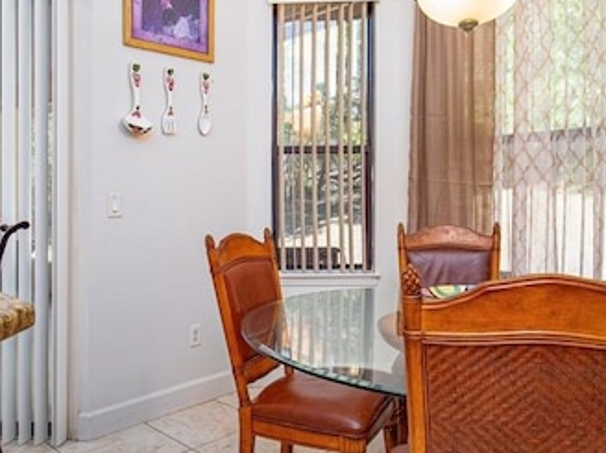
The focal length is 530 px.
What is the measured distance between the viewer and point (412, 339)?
3.27 ft

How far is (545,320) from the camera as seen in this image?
37.6 inches

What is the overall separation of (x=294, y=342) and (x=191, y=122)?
154 cm

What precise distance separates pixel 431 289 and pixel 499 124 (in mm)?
1394

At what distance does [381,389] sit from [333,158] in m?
2.14

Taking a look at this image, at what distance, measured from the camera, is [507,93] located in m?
2.90

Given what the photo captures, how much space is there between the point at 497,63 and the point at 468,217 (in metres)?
0.86

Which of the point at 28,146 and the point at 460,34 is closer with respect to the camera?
the point at 28,146

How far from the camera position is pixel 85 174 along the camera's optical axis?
91.7 inches

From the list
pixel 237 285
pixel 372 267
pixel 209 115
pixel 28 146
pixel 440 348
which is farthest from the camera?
pixel 372 267

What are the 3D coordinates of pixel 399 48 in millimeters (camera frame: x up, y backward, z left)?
(1125, -3281, -602)

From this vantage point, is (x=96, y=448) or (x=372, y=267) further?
(x=372, y=267)

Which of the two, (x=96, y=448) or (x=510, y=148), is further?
(x=510, y=148)

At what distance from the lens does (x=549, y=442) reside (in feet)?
3.38

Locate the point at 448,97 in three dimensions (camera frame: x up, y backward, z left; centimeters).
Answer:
(75, -305, -82)

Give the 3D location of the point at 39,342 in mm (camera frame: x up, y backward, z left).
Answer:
(-514, -2366, 1188)

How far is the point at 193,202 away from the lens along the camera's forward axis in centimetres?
284

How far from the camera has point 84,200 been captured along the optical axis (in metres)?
2.34

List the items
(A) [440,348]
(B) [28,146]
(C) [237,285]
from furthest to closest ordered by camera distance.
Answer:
1. (B) [28,146]
2. (C) [237,285]
3. (A) [440,348]

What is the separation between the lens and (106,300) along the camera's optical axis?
2470mm

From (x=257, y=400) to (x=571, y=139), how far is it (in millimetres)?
1968

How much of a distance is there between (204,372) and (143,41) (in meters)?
1.79

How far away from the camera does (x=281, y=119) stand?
3251 millimetres
